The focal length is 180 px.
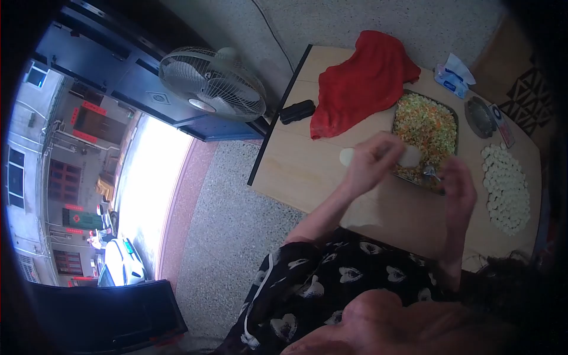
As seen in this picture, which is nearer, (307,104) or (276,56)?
(307,104)

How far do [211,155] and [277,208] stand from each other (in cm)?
78.0

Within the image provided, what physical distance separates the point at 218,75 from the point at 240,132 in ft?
2.707

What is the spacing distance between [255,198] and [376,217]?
3.412 feet

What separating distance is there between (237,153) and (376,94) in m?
1.237

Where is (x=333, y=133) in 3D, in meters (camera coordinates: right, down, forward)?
(0.130, -0.115, 0.465)

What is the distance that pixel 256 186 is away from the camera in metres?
0.527

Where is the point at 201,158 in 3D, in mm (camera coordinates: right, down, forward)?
(-783, -169, 1593)

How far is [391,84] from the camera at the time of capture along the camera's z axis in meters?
0.378

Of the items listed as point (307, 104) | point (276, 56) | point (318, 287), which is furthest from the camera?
point (276, 56)

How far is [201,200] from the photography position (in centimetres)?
152.6

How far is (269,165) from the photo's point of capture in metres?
0.523

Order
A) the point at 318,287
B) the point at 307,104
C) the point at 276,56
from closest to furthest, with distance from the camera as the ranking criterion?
the point at 318,287
the point at 307,104
the point at 276,56

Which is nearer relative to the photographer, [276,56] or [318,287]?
[318,287]

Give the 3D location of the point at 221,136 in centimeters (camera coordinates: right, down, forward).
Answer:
(-54.3, -34.2, 149.1)

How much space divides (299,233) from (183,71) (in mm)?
574

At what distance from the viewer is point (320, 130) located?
1.556ft

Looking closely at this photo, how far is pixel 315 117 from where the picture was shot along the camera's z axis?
483 mm

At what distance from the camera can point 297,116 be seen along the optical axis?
505 mm

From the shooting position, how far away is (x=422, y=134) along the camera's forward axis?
13.09 inches

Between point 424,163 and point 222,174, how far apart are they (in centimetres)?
142.3

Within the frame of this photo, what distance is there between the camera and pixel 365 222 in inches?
16.03
